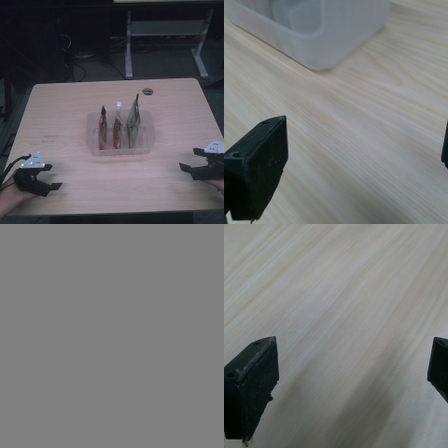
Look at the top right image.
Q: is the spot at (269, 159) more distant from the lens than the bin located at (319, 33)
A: no
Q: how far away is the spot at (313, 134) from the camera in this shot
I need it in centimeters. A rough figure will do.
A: Close to 18 centimeters.
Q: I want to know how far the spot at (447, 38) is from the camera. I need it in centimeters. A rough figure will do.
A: 24 centimeters, roughly.
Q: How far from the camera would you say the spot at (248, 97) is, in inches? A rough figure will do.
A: Around 8 inches.
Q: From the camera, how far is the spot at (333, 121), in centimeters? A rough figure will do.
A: The spot at (333, 121) sits about 18 centimeters away.
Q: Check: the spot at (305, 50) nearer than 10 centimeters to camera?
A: no
